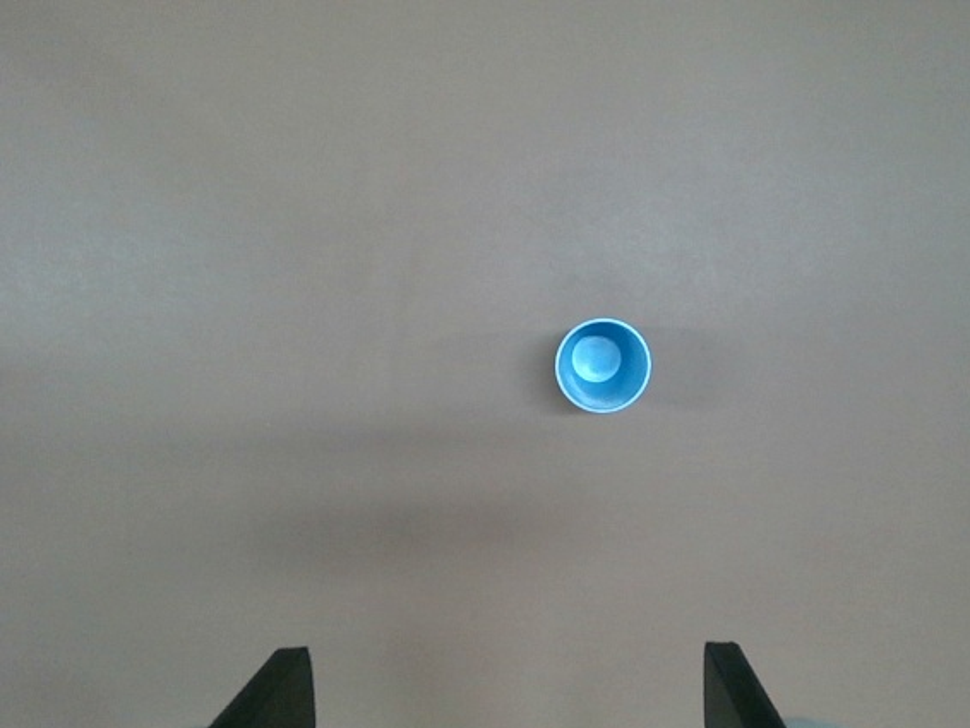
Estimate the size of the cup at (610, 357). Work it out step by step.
Physical size ≈ 9.0 cm
Opposite edges: (569, 399), (637, 331)
Size in the image = √((637 − 569)² + (399 − 331)²) = 96 px
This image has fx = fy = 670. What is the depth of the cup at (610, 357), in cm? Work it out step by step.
Depth = focal length × physical size / size in the image = 670 × 9.0 / 96 = 62.8 cm
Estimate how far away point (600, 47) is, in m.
0.611
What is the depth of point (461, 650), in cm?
70.8
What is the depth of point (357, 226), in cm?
64.2
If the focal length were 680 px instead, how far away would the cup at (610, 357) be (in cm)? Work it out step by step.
Depth = focal length × physical size / size in the image = 680 × 9.0 / 96 = 63.8 cm
